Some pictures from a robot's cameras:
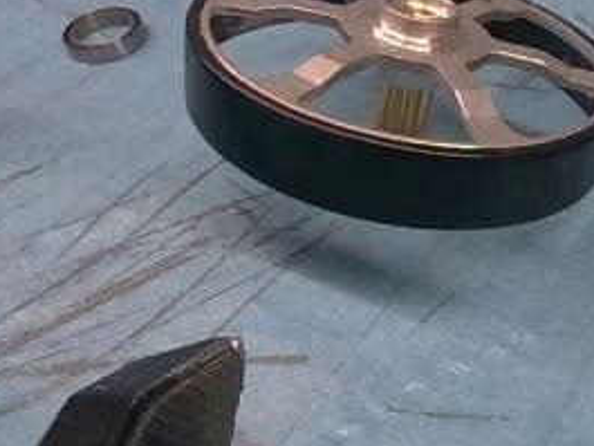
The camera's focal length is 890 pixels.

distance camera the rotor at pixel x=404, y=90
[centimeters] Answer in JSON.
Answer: {"answer_cm": 17.7}
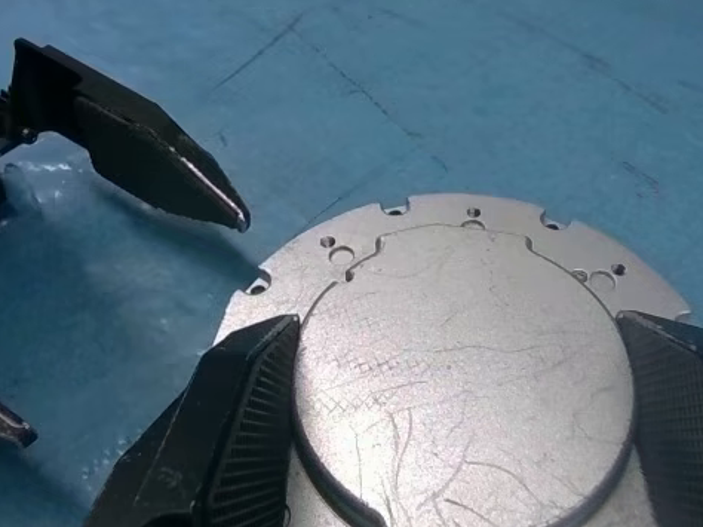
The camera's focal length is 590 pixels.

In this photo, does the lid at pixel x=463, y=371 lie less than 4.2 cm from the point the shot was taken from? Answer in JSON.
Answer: {"answer": false}
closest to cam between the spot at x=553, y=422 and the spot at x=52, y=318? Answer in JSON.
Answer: {"answer": "spot at x=553, y=422"}
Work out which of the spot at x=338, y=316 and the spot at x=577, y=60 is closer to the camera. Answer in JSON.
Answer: {"answer": "spot at x=338, y=316"}
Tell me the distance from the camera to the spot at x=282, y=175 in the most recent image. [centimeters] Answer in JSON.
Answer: {"answer_cm": 19.2}
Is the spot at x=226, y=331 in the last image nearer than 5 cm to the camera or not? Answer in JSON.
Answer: {"answer": false}
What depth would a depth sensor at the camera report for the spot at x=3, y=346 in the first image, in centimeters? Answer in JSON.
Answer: {"answer_cm": 16.9}
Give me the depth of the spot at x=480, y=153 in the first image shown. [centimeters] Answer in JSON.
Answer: {"answer_cm": 14.3}
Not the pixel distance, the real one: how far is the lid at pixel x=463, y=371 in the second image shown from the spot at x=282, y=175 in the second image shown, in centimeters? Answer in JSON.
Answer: {"answer_cm": 11.5}
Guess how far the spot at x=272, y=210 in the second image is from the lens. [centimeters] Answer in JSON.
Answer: {"answer_cm": 18.2}
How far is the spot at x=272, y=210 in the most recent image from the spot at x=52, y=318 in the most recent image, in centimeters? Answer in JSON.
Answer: {"answer_cm": 6.7}
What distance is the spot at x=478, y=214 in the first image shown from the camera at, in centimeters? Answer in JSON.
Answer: {"answer_cm": 14.9}
